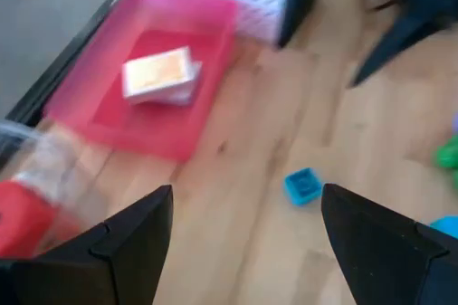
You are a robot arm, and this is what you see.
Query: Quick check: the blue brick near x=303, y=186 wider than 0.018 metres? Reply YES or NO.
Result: YES.
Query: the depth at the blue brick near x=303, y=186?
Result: 32.3 centimetres.
